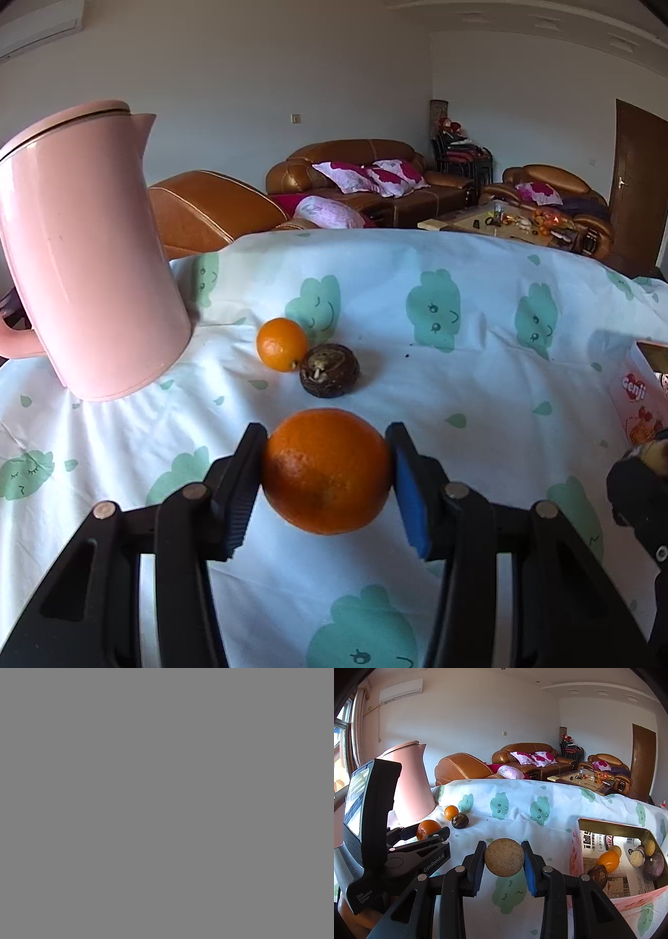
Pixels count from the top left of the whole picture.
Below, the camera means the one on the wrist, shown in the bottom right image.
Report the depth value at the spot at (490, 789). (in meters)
Roughly 0.307 m from the viewpoint.

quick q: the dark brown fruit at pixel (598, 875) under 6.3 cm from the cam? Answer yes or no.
No

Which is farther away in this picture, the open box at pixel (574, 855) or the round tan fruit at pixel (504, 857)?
The open box.

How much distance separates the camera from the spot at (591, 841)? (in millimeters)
I'd estimate 191 mm.

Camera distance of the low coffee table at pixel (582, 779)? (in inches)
The depth is 58.8 in.

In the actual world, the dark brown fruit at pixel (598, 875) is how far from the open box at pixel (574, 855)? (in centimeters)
4.9 cm or so.

